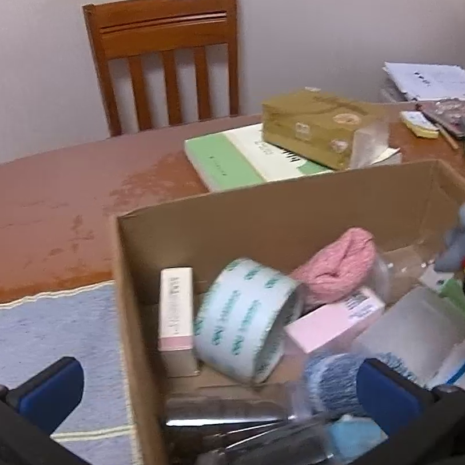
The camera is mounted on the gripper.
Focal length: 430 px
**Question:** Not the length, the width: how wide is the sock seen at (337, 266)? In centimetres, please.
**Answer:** around 4.3 cm

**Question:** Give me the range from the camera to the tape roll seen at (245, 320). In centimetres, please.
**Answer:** around 26.4 cm

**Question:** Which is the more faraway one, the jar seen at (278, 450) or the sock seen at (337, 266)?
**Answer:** the sock

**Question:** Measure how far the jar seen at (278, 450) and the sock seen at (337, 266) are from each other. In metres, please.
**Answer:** around 0.141 m

